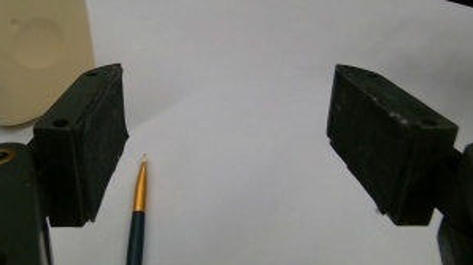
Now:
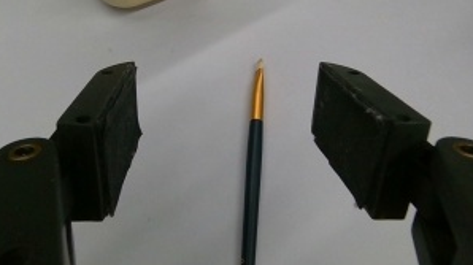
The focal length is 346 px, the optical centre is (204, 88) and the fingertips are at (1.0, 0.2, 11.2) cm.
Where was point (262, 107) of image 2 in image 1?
[144, 198]
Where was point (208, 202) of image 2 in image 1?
out of view
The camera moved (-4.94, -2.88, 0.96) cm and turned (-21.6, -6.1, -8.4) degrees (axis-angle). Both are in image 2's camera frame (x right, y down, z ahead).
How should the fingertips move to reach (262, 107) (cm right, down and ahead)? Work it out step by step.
In image 1: (144, 198)
Lens distortion: small
Without the rotation = (144, 198) rotated by (21.6, 6.1, 8.4) degrees = (178, 57)
Shift in x = 178 - 262 = -84 px
Pixels from centre = 178 - 204 = -26 px
Depth = (focal length * move right - pixels from centre * move ahead) / shift = (346 * (-4.94) - (-26) * 0.96) / (-84) = (-1709.24 - (-24.96)) / (-84) = -1684.28 / (-84) = 20.1 cm
Right of the camera = (x - centre x) * depth / focal length = (262 - 204) * 20.1 / 346 = 3.4 cm
Down from the camera = (y - centre y) * depth / focal length = (107 - 88) * 20.1 / 346 = 1.1 cm
Offset = (right, down, depth) - fingertips = (3.4, 1.1, 20.1) - (1.0, 0.2, 11.2) = (2.4, 0.9, 8.9) cm
Would the fingertips close on that exact spot? no
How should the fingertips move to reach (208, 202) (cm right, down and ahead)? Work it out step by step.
In image 1: out of view, so can't triangulate
Depth by eye: about 17.3 cm
Right of the camera = (x - centre x) * depth / focal length = (208 - 204) * 17.3 / 346 = 0.2 cm
Down from the camera = (y - centre y) * depth / focal length = (202 - 88) * 17.3 / 346 = 5.7 cm
Offset = (right, down, depth) - fingertips = (0.2, 5.7, 17.3) - (1.0, 0.2, 11.2) = (-0.8, 5.5, 6.1) cm
Would the fingertips close on that exact spot? no
